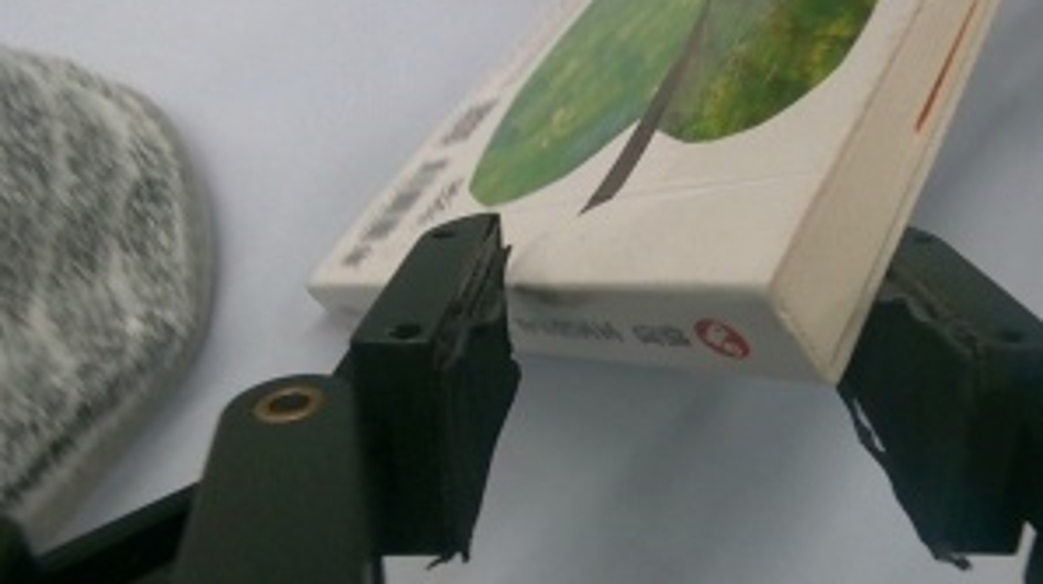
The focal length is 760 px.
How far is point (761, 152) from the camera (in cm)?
9.2
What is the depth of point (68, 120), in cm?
15.1
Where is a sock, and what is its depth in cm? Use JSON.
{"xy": [8, 257], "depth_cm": 14.0}
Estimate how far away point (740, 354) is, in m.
0.090
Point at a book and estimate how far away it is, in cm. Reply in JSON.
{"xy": [726, 131], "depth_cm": 9.9}
